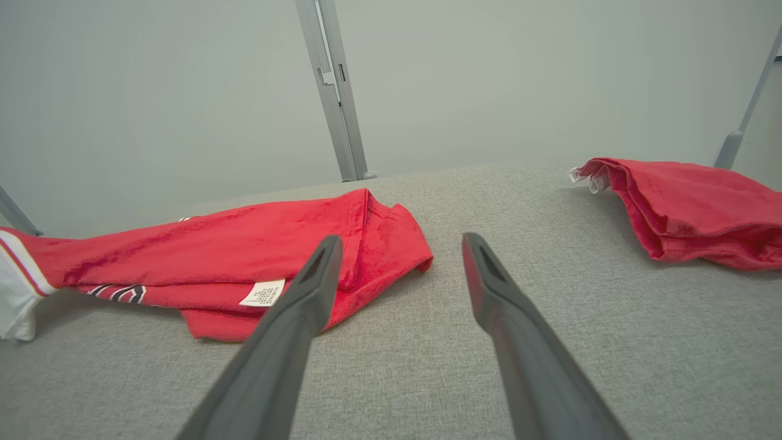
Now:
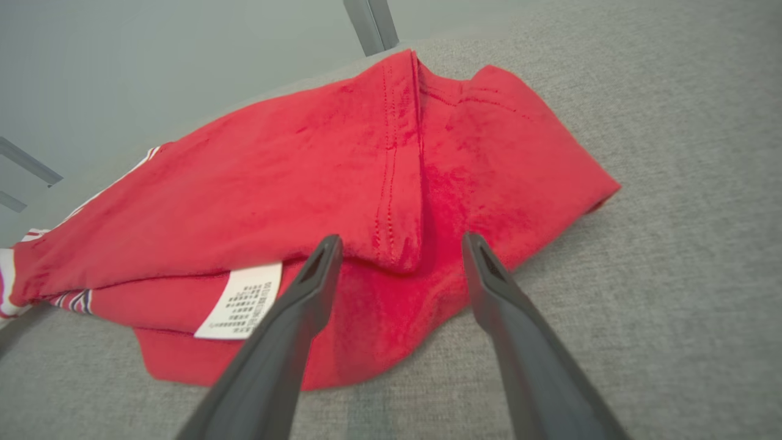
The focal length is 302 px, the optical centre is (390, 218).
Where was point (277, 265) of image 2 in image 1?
[282, 280]
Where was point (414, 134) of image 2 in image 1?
[361, 230]
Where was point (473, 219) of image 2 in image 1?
[378, 266]
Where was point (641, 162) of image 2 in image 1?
[459, 253]
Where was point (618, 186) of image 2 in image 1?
[432, 256]
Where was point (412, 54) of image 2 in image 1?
[366, 191]
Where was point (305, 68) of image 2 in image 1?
[293, 178]
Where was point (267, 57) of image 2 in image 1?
[266, 165]
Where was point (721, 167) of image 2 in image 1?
hidden
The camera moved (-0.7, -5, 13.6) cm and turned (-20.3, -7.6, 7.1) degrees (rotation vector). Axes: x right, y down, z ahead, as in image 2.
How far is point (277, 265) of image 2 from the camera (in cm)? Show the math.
Same point in image 1: (282, 280)
Lens distortion: small
With the camera's turn undone = (282, 280) rotated by (20.3, 7.6, -7.1) degrees = (328, 181)
Shift in y = 181 - 265 = -84 px
Pixels from centre = 181 - 218 = -37 px
Depth = (focal length * move down - pixels from centre * move ahead) / shift = (302 * (-5) - (-37) * 13.6) / (-84) = (-1510 - (-503.2)) / (-84) = -1006.8 / (-84) = 12.0 cm
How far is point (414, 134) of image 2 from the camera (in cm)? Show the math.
Same point in image 1: (361, 230)
Lens distortion: small
With the camera's turn undone = (361, 230) rotated by (20.3, 7.6, -7.1) degrees = (396, 121)
Shift in x = 396 - 414 = -18 px
Pixels from centre = 396 - 390 = 6 px
Depth = (focal length * move right - pixels from centre * move ahead) / shift = (302 * (-0.7) - 6 * 13.6) / (-18) = (-211.4 - 81.6) / (-18) = -293 / (-18) = 16.3 cm
